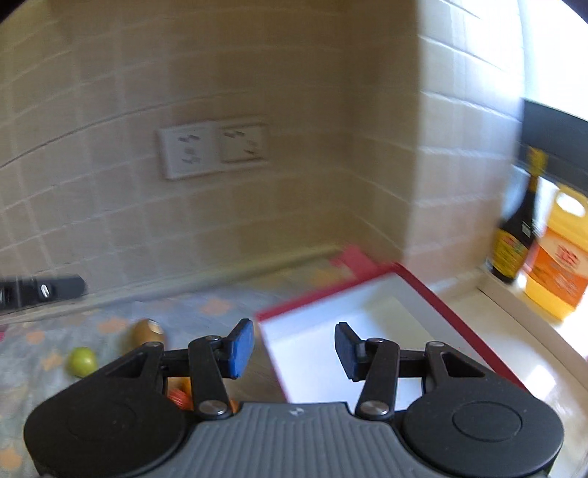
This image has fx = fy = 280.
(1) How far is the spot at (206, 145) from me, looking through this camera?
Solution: 16.0 inches.
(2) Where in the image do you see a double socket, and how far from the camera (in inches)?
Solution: (213, 150), 16.3 inches
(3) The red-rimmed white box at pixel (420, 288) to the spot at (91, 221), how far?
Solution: 21.1 inches.
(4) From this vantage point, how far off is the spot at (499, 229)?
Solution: 17.0 inches.
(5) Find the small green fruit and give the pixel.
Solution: (82, 361)
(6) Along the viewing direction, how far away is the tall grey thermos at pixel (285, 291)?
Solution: No tall grey thermos in view, so I can't say.
